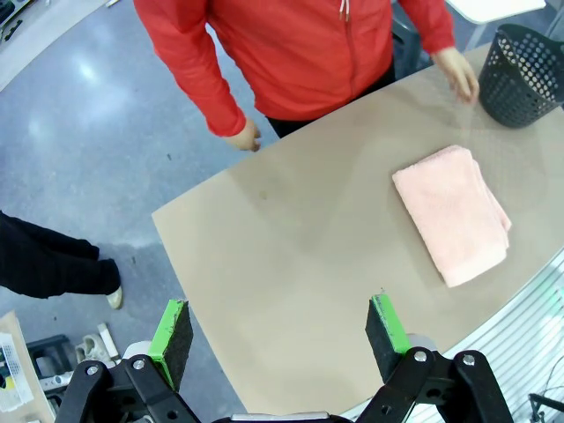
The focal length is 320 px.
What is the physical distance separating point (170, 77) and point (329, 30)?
170.5 cm

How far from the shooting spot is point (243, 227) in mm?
693

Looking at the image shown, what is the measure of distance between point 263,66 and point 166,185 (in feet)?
4.139

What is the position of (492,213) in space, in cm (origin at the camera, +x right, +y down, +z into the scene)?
(45.5, -0.6, 58.9)

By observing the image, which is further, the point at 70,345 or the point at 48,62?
the point at 48,62

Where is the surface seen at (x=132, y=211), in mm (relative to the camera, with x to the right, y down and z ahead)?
(-848, -32, 1689)

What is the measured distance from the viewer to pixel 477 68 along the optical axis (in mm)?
735

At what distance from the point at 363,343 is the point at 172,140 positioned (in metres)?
1.573

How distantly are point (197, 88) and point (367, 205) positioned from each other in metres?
0.424

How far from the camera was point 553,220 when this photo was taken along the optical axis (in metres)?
0.614

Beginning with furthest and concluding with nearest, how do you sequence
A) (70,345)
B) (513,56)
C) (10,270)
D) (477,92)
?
(70,345) > (10,270) > (477,92) > (513,56)

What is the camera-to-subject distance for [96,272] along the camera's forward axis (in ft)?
4.617

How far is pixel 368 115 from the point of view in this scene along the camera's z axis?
2.388 feet

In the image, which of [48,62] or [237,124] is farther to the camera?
[48,62]

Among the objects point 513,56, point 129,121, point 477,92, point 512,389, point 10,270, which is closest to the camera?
point 513,56

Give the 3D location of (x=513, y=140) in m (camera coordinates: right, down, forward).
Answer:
(0.614, -0.202, 0.675)

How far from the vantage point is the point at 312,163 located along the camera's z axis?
2.336ft

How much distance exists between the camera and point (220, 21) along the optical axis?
0.498m

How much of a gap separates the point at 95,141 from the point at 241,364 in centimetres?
185.3

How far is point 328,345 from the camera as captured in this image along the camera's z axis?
61.9cm

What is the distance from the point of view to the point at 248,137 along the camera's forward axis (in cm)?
69.2

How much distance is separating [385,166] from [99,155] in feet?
5.963

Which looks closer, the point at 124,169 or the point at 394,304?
the point at 394,304
